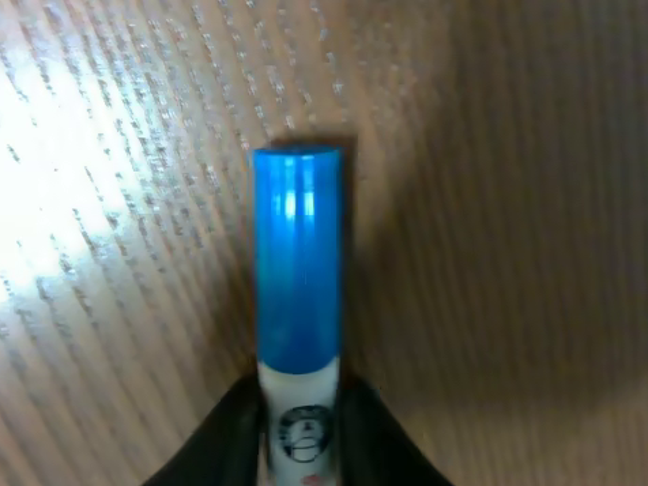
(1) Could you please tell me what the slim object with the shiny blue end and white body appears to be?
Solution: A marker or pen
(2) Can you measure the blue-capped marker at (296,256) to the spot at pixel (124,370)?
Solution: Just about 4.7 cm.
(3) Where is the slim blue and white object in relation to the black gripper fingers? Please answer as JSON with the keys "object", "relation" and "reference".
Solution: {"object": "slim blue and white object", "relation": "between", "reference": "black gripper fingers"}
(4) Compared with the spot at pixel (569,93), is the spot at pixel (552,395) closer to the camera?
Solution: No.
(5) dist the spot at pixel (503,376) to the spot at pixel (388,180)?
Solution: It comes to 5.4 cm.
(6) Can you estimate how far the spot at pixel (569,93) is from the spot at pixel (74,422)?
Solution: Estimated: 12.0 cm.
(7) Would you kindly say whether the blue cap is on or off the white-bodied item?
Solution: The blue cap is on.
